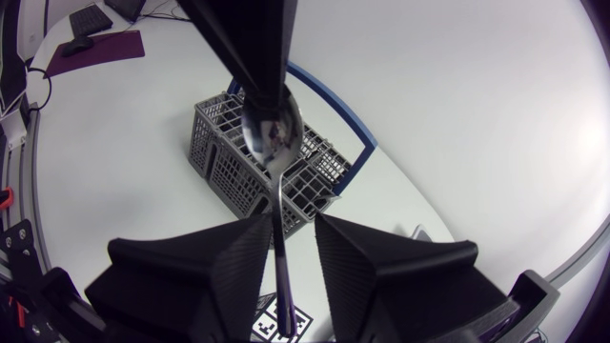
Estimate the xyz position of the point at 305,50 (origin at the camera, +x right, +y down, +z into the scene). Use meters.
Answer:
(0.037, -0.442, 0.787)

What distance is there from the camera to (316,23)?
2.331 feet

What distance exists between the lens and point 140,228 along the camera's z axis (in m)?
0.234

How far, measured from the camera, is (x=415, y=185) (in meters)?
0.686

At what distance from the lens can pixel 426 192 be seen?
664 mm

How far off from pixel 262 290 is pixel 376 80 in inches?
26.80

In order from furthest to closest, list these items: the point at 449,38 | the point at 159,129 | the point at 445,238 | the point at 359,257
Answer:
1. the point at 445,238
2. the point at 449,38
3. the point at 159,129
4. the point at 359,257

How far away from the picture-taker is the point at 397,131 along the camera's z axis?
0.673 m

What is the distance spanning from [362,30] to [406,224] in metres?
0.632

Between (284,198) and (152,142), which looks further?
(152,142)

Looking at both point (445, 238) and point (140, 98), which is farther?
point (445, 238)

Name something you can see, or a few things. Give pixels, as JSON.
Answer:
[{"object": "metal spoon", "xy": [274, 129]}]

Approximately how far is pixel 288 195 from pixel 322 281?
0.174 meters

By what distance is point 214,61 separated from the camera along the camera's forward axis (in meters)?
0.599

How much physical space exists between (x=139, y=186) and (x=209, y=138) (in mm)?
142

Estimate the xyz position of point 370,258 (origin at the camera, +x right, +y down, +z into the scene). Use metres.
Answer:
(0.017, 0.022, 0.044)

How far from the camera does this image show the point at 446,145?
0.576 meters

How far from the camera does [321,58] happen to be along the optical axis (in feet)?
2.488
